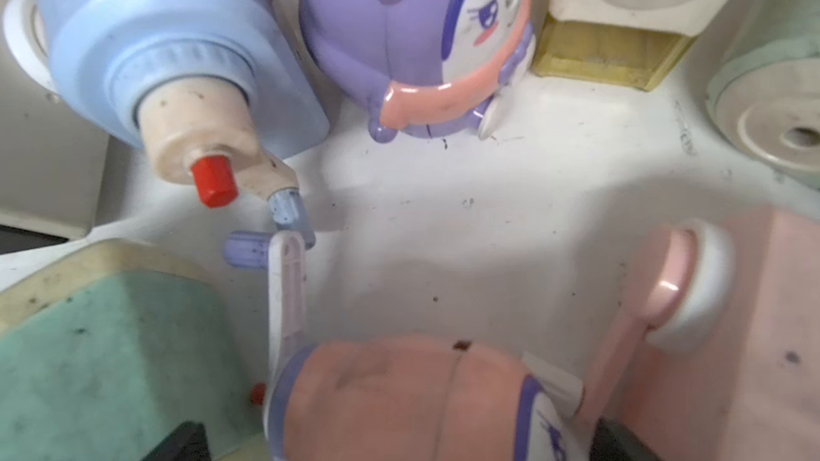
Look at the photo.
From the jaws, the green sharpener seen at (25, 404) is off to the left as seen in the photo.
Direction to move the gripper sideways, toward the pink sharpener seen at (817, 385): right.
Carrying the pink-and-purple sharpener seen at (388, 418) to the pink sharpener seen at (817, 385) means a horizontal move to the right in the frame.
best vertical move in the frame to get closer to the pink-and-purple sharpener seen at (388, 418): up
